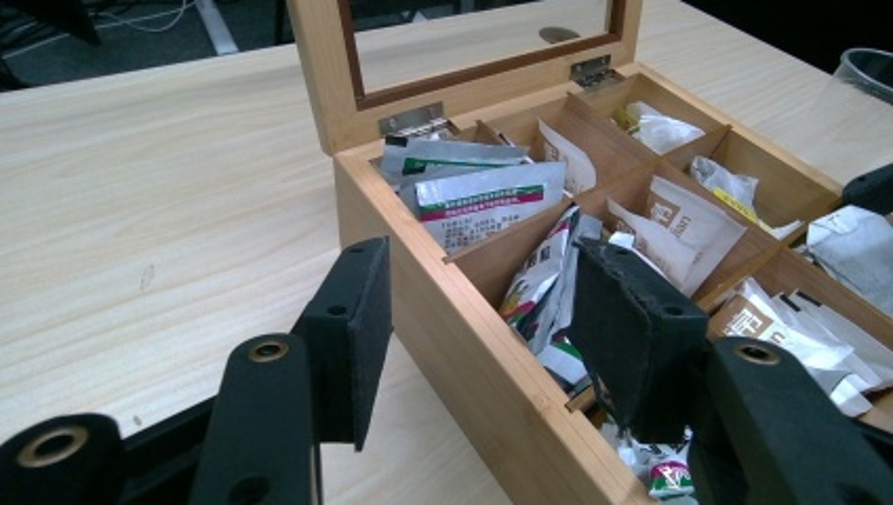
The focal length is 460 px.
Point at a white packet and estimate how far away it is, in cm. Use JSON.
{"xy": [683, 213], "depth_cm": 22.8}
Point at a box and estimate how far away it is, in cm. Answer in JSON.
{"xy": [552, 461], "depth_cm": 15.0}
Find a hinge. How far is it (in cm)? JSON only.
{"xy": [592, 72], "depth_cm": 29.2}
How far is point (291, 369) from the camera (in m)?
0.065
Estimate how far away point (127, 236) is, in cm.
26.1
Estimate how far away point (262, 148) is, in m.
0.323
